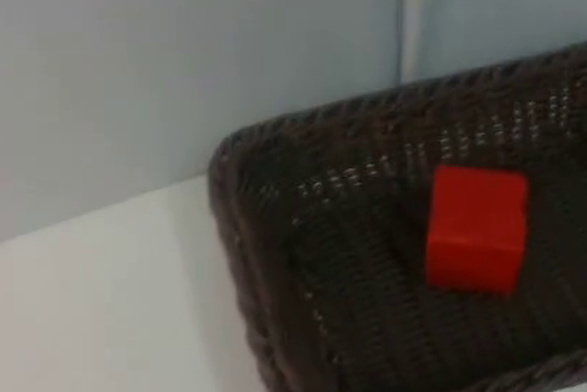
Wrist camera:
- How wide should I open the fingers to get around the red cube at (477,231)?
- Approximately 5.1 cm.
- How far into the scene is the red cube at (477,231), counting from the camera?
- About 44.5 cm from the camera.
